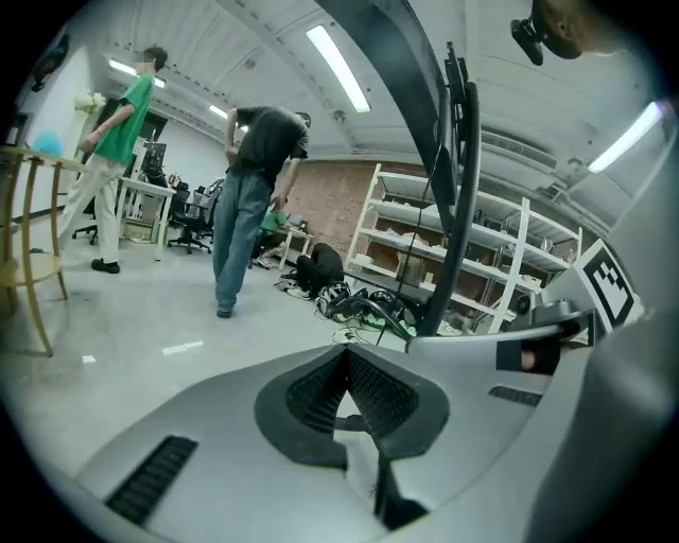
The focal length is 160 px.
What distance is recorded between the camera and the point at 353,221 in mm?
2871

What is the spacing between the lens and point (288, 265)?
3.252 m

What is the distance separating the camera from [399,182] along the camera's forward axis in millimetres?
2055

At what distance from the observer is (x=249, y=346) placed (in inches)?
31.47

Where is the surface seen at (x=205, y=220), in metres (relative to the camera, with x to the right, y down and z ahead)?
(-1.976, -0.719, 1.866)

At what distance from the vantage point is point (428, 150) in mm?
343

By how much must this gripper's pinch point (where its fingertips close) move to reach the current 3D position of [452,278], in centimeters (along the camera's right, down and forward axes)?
(29.3, -2.9, 27.5)

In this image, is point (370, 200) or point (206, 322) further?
point (370, 200)

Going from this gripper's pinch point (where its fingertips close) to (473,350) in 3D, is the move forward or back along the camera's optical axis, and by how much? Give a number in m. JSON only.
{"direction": "back", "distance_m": 0.036}

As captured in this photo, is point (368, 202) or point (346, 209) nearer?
point (368, 202)

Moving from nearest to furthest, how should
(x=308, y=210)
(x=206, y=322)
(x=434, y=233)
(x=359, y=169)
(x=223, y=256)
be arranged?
(x=206, y=322), (x=223, y=256), (x=434, y=233), (x=359, y=169), (x=308, y=210)

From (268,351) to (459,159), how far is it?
1.364m

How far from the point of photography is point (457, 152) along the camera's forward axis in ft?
1.562

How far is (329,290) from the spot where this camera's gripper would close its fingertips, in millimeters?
1439

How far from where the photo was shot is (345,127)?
2375 mm

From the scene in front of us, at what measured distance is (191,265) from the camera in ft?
4.774

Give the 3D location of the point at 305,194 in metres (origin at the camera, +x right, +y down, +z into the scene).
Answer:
(-0.832, -1.713, 3.423)

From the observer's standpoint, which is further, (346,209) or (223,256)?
(346,209)

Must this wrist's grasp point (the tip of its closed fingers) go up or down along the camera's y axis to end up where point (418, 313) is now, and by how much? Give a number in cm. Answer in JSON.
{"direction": "down", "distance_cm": 7.8}

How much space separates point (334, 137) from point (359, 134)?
0.549m

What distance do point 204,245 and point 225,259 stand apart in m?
1.658

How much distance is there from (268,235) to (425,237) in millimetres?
2427

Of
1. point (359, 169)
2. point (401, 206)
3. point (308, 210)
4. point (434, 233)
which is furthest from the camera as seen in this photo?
point (308, 210)

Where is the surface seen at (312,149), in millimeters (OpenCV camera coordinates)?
(-701, -2919, 3317)

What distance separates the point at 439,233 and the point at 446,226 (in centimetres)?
165.1

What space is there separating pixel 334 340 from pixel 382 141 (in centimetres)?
335.2

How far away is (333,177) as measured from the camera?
10.207 feet
